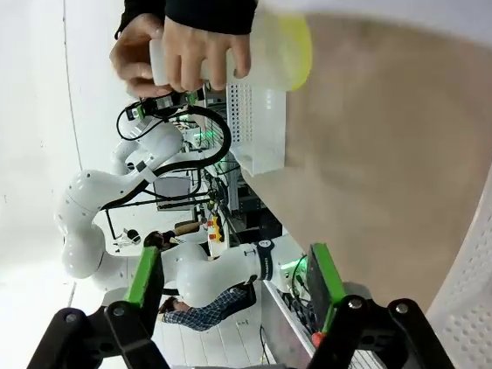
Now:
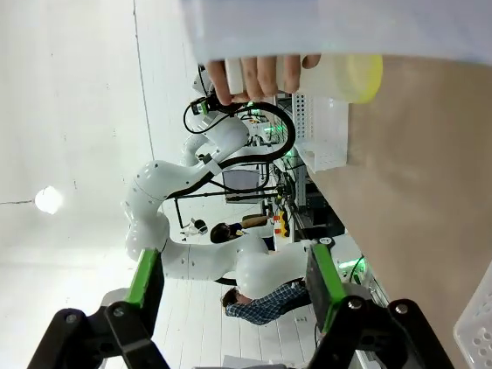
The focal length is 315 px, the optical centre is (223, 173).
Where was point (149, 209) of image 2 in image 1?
[84, 221]
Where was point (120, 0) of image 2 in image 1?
[50, 6]
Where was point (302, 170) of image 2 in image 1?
[234, 175]
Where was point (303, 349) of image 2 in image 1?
[248, 352]
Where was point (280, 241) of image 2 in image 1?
[216, 247]
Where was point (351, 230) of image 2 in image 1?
[292, 230]
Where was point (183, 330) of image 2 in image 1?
hidden
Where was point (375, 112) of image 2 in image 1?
[314, 113]
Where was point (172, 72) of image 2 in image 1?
[100, 79]
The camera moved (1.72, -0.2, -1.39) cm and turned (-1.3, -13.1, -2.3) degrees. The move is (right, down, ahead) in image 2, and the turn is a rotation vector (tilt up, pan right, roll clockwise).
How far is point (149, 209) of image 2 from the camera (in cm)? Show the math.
Match in image 1: (84, 221)
Lens distortion: too large to triangulate
Depth by eye ≈ 86.4 cm
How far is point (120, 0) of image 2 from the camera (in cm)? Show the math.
Match in image 1: (50, 6)
Lens distortion: too large to triangulate
Depth by eye ≈ 356.6 cm
